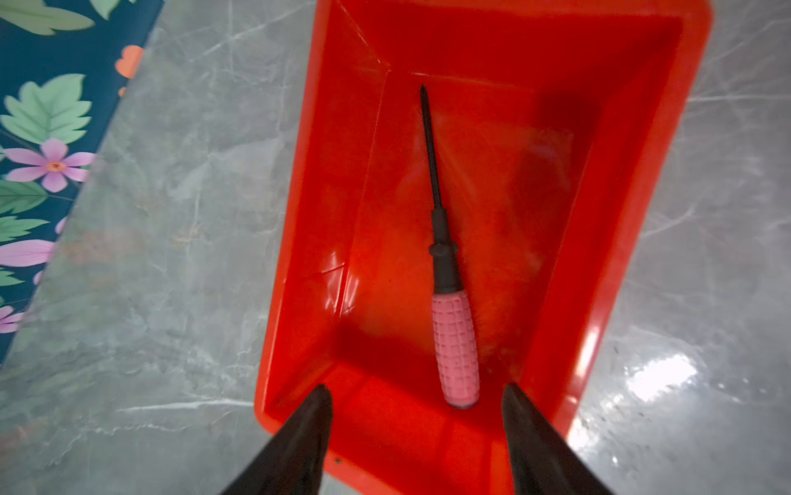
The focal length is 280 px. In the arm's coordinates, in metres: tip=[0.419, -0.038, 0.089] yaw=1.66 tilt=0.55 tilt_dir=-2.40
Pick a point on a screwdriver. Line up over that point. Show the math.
Screwdriver: pixel (455, 347)
Going straight down, the gripper lands at: (437, 346)
Error right in the image ≈ 0.009 m
Error up in the image ≈ 0.001 m
Image right, in the arm's axes = (cos(yaw), sin(yaw)) = (cos(1.66), sin(1.66)) = (-0.089, 0.996)
Image up, in the arm's axes = (-sin(yaw), cos(yaw)) = (-0.996, -0.089)
Move = error right × image right + error up × image up = 0.009 × (-0.089, 0.996) + 0.001 × (-0.996, -0.089) = (-0.002, 0.009) m
New position = tip + move = (0.419, -0.038) + (-0.002, 0.009) = (0.417, -0.029) m
Length of the move = √((-0.002)² + 0.009²) = 0.009 m
Lined up already (within 0.02 m)? 0.009 < 0.02, so yes
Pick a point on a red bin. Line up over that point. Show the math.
Red bin: pixel (291, 214)
Going straight down, the gripper lands at: (437, 346)
Error right in the image ≈ -0.059 m
Error up in the image ≈ 0.061 m
Image right, in the arm's axes = (cos(yaw), sin(yaw)) = (cos(1.66), sin(1.66)) = (-0.089, 0.996)
Image up, in the arm's axes = (-sin(yaw), cos(yaw)) = (-0.996, -0.089)
Move = error right × image right + error up × image up = -0.059 × (-0.089, 0.996) + 0.061 × (-0.996, -0.089) = (-0.056, -0.064) m
New position = tip + move = (0.419, -0.038) + (-0.056, -0.064) = (0.363, -0.102) m
Length of the move = √((-0.056)² + (-0.064)²) = 0.085 m
Lined up already (within 0.02 m)? 0.085 ≥ 0.02, so no
